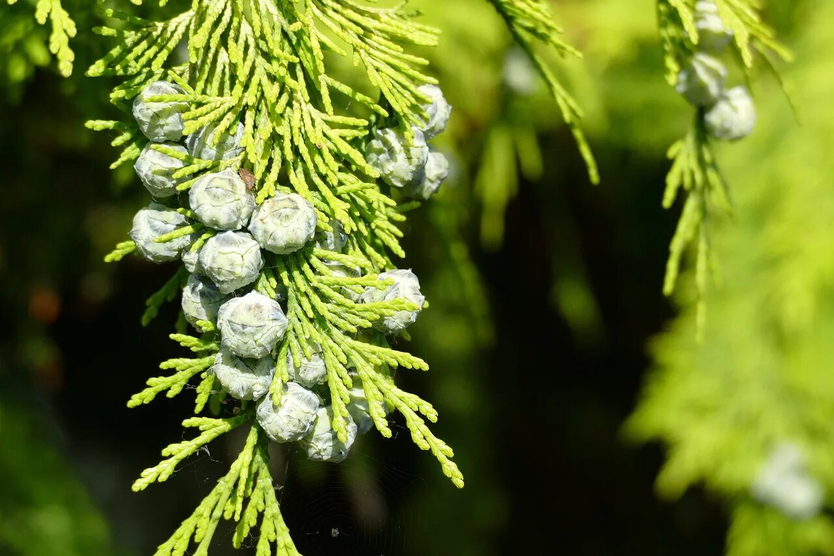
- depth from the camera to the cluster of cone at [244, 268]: 152 millimeters.
